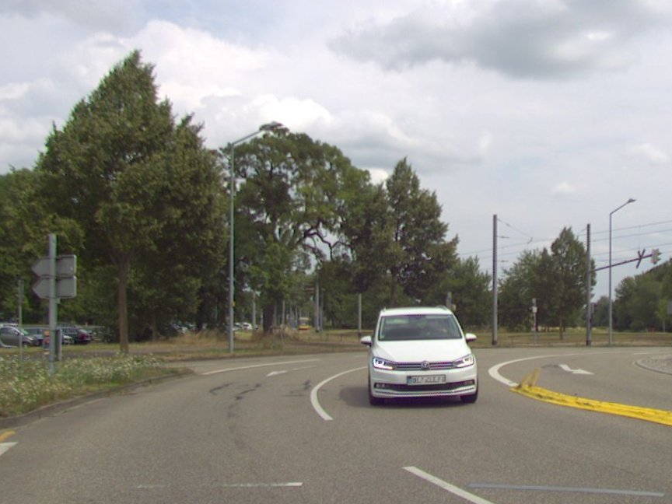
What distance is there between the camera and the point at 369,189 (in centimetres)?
4841

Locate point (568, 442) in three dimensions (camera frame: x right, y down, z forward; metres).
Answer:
(2.86, 2.26, 9.15)

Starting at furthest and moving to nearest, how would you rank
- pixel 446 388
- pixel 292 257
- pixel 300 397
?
1. pixel 292 257
2. pixel 300 397
3. pixel 446 388

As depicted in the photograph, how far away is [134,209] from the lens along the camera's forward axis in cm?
2961

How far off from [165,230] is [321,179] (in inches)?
802

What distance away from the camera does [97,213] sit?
31.8 meters

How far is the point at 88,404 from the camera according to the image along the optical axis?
15689 mm

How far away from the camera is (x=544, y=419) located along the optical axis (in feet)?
37.7

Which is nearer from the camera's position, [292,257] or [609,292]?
[292,257]

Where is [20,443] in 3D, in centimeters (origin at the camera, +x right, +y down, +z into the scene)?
(-423, 253, 1076)

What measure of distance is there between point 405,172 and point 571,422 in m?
38.7

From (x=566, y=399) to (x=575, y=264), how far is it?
5282cm

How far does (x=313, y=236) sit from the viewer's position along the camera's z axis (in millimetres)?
52420

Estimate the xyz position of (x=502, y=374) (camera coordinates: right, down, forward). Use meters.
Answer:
(5.16, 3.67, 23.45)

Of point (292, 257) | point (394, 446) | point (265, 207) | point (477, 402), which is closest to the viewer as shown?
point (394, 446)

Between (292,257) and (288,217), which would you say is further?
(288,217)

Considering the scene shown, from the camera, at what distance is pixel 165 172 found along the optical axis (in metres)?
31.2

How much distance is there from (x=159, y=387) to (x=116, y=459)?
441 inches

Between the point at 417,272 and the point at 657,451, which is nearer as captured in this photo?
the point at 657,451

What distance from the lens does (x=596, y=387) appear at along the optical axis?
17133 mm

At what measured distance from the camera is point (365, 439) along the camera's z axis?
9.87 m

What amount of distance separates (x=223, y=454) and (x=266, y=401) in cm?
708

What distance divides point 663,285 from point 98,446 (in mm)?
65111
